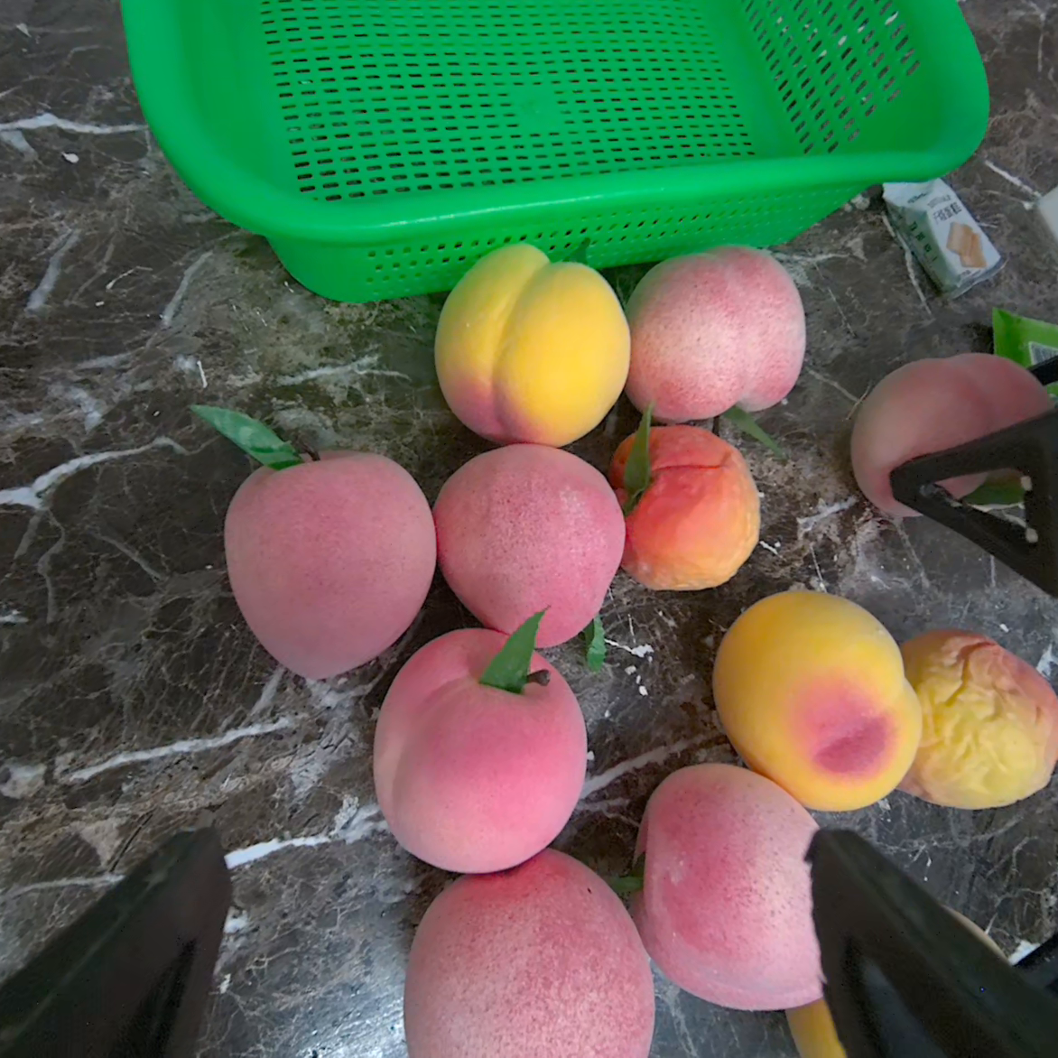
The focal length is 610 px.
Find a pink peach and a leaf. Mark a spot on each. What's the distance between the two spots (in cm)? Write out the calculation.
Pink peach: at (529, 514), depth ≈ 22.1 cm
Leaf: at (511, 668), depth ≈ 21.0 cm
Difference across the image ≈ 5.0 cm
Depth difference = 22.1 - 21.0 = 1.1 cm
Total distance = √(difference across the image² + depth difference²) = √(5.0² + 1.1²) = 5.1 cm
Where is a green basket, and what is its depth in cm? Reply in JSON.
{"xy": [408, 123], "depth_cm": 32.5}
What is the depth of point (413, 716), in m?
0.208
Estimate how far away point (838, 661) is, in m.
0.228
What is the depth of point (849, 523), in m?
0.336
